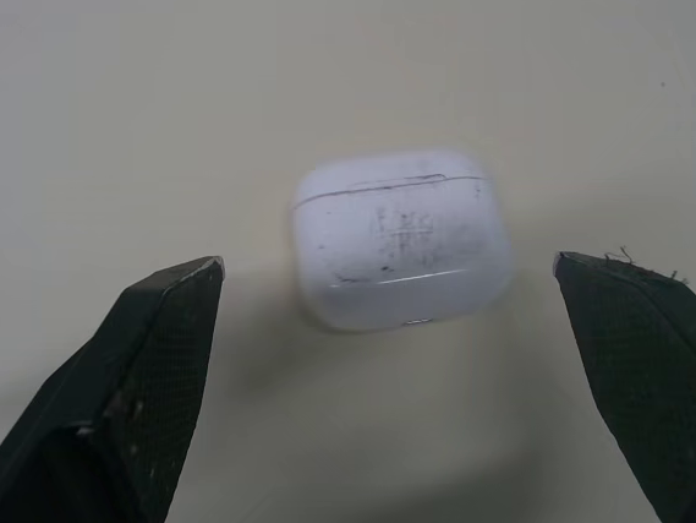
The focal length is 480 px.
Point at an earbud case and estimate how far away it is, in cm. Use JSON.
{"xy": [399, 239], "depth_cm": 10.0}
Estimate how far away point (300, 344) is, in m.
0.11
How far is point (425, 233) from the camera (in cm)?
10.1
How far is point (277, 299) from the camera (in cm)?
11.5
